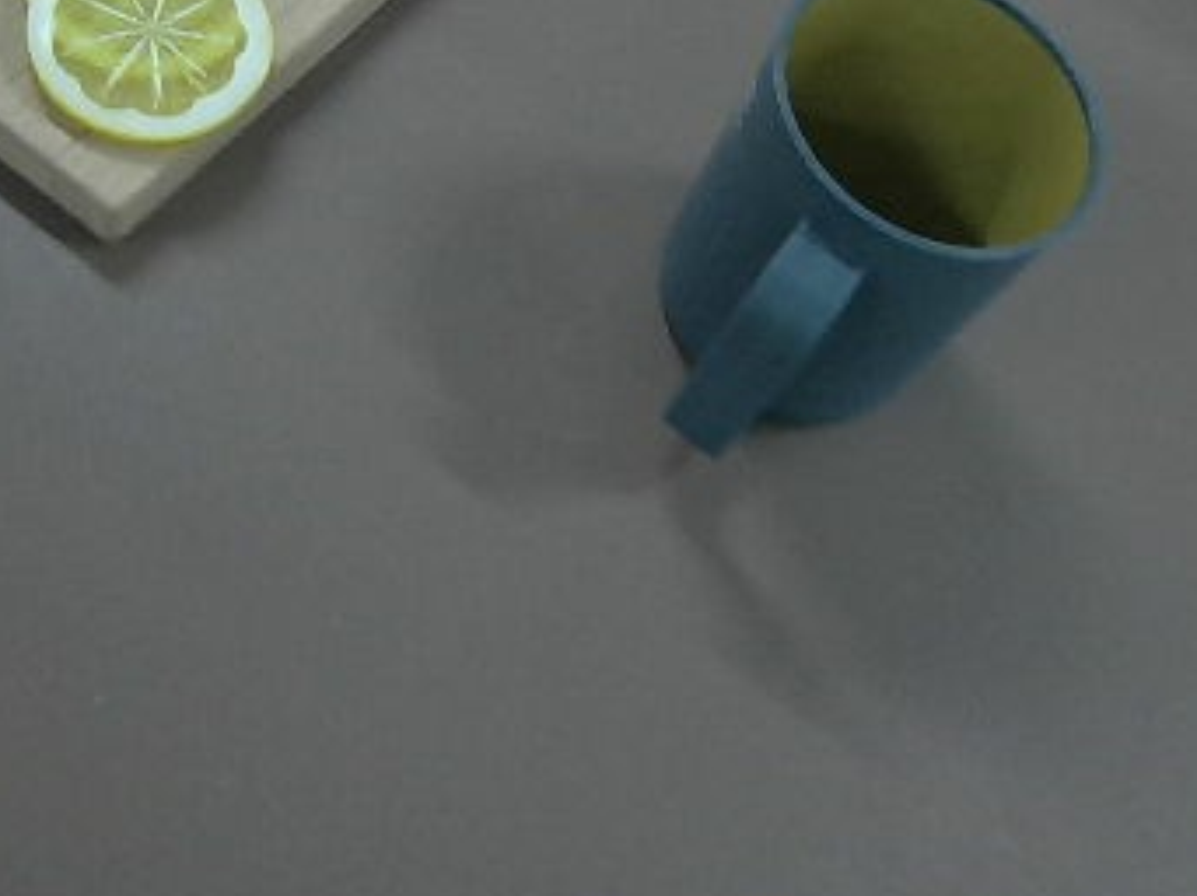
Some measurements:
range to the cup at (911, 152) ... 0.43 m
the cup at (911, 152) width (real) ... 0.07 m
